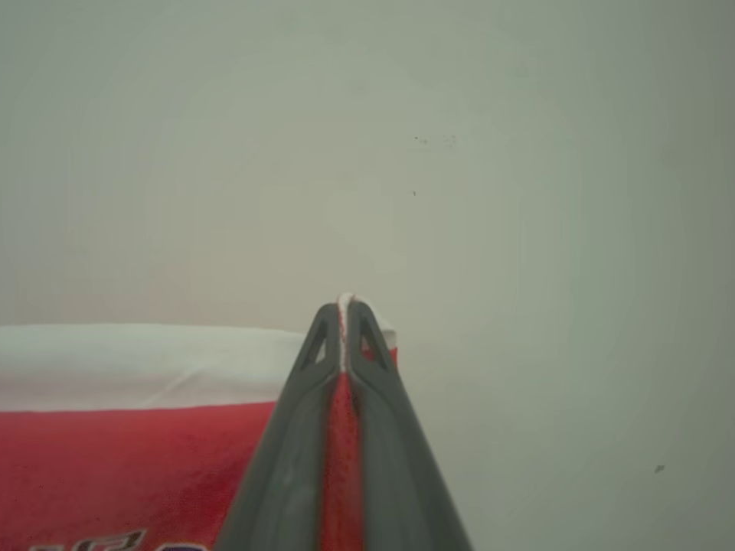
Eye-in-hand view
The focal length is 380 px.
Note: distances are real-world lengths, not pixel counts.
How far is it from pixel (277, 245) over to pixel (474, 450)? 180 mm.
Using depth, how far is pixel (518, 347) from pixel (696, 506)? 175 mm.
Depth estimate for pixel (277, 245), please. 235 mm.
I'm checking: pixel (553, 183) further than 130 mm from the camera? Yep.
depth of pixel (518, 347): 240 mm.
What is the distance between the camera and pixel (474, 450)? 233 mm.
